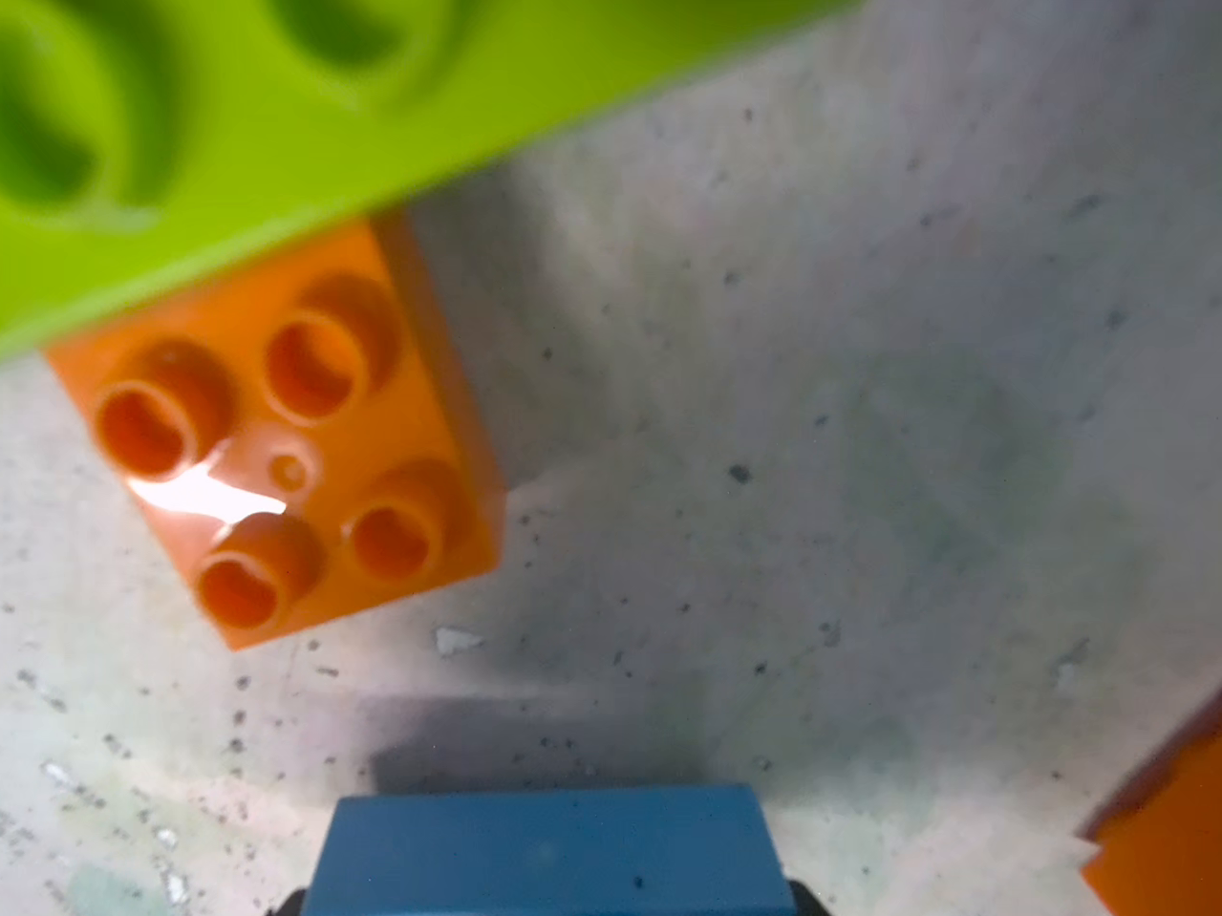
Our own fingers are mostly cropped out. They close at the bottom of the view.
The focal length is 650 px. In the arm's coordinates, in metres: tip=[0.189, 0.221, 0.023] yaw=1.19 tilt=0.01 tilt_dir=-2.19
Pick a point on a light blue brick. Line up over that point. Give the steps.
Light blue brick: pixel (548, 844)
Where the gripper would land: (535, 910)
Offset right in the picture ≈ 0.002 m
Offset up in the picture ≈ 0.013 m
Picture right, in the arm's axes = (cos(yaw), sin(yaw)) = (cos(1.19), sin(1.19)) = (0.372, 0.928)
Picture up, in the arm's axes = (-sin(yaw), cos(yaw)) = (-0.928, 0.372)
Move = offset right · picture right + offset up · picture up = 0.002 · (0.372, 0.928) + 0.013 · (-0.928, 0.372) = (-0.011, 0.007) m
Goal = tip + move = (0.189, 0.221) + (-0.011, 0.007) = (0.178, 0.228) m
Length of the move = √((-0.011)² + 0.007²) = 0.013 m
Lined up already (within 0.02 m)? 0.013 < 0.02, so yes
